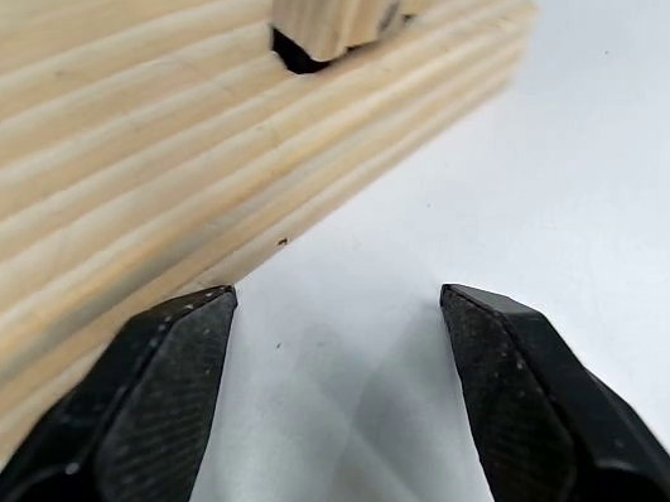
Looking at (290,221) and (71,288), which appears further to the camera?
(290,221)

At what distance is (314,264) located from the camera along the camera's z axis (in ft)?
0.37

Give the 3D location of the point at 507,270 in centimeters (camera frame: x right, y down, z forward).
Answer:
(5.2, 0.6, 11.6)

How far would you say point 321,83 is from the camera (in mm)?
111

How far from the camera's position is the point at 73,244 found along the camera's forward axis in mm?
81

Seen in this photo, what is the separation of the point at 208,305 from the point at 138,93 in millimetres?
59

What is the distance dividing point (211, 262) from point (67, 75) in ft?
0.20

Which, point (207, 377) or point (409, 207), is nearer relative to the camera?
point (207, 377)

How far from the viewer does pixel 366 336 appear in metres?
0.10

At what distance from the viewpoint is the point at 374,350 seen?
0.328ft

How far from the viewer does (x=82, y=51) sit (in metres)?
0.11

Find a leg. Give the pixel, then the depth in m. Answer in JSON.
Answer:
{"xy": [345, 6], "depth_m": 0.096}

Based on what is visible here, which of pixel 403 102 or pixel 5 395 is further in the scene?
pixel 403 102

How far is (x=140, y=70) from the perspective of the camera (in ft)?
0.34

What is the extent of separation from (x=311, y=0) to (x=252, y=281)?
72 millimetres

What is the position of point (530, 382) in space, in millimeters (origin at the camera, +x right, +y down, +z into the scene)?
(30, 20, 58)

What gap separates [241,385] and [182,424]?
0.091 ft

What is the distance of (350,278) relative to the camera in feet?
0.36
